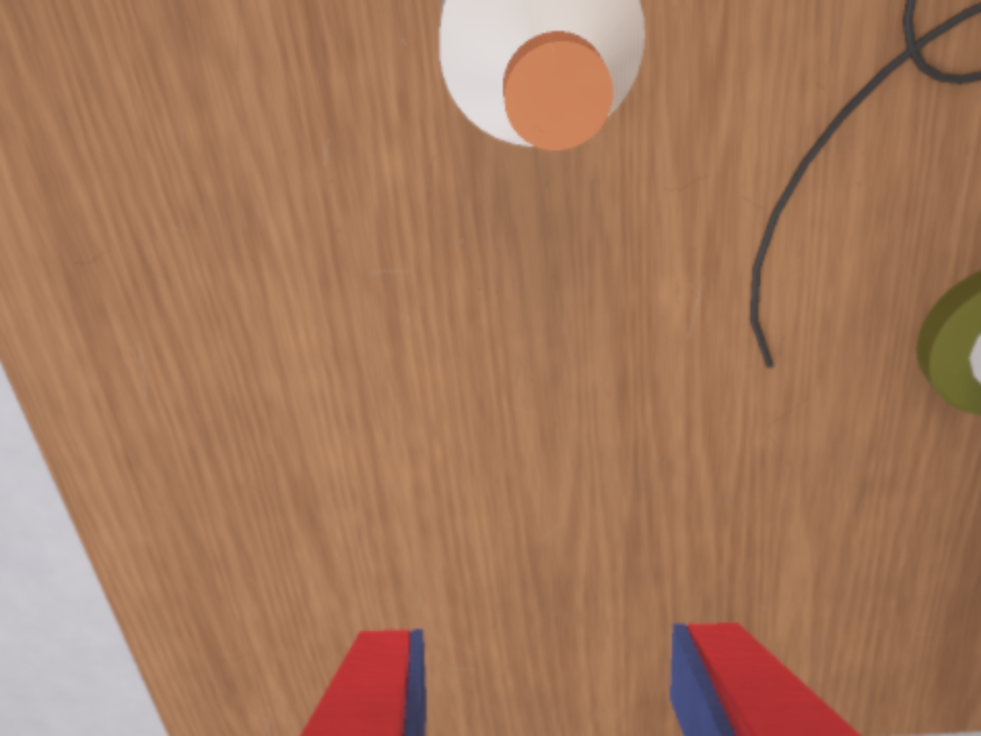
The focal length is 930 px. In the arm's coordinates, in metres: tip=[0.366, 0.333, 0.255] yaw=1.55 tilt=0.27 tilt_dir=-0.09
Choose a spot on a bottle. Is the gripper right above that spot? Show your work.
Bottle: pixel (526, 3)
Spot straight below the gripper: (492, 121)
Gap right in the image ≈ 0.010 m
Gap up in the image ≈ 0.038 m
Image right, in the arm's axes = (cos(yaw), sin(yaw)) = (cos(1.55), sin(1.55)) = (0.021, 1.000)
Image up, in the arm's axes = (-sin(yaw), cos(yaw)) = (-1.000, 0.021)
Move = gap right × image right + gap up × image up = 0.010 × (0.021, 1.000) + 0.038 × (-1.000, 0.021) = (-0.038, 0.011) m
New position = tip + move = (0.366, 0.333) + (-0.038, 0.011) = (0.328, 0.344) m
Length of the move = √((-0.038)² + 0.011²) = 0.040 m
Lined up (within 0.02 m)? 0.040 ≥ 0.02, so no
